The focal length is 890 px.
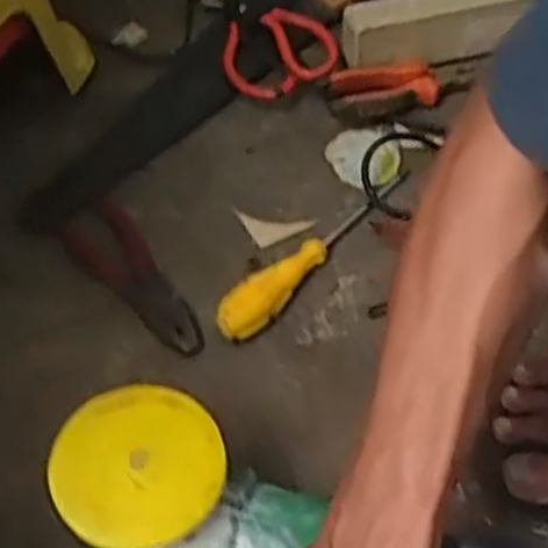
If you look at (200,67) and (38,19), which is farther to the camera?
(200,67)

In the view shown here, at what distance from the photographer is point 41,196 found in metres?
0.712

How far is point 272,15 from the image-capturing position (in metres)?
0.827

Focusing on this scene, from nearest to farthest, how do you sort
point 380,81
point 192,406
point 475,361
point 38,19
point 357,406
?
point 475,361
point 192,406
point 357,406
point 38,19
point 380,81

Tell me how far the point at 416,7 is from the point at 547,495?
44.3cm

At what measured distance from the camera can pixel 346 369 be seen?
65.1 cm

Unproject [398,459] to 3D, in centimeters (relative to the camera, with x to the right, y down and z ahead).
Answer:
(5.7, 8.4, 40.4)

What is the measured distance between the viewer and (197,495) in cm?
48.2

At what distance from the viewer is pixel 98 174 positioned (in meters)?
0.736

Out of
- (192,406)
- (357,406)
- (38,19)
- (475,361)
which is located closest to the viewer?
(475,361)

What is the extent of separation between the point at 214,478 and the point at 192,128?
1.270 ft

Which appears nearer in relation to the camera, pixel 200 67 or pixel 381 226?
pixel 381 226

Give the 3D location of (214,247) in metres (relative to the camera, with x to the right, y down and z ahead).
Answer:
(-0.047, -0.021, 0.701)

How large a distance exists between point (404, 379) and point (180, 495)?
0.489ft

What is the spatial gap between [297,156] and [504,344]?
0.385 m

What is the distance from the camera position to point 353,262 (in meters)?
0.696

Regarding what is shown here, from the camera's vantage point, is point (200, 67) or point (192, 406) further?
point (200, 67)

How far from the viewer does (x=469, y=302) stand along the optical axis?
399mm

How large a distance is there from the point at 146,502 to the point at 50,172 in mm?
335

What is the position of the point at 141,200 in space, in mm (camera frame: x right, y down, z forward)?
(-106, -59, 719)

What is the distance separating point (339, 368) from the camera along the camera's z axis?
652 mm

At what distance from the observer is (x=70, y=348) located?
0.654m

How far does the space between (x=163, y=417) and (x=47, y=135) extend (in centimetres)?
33.0
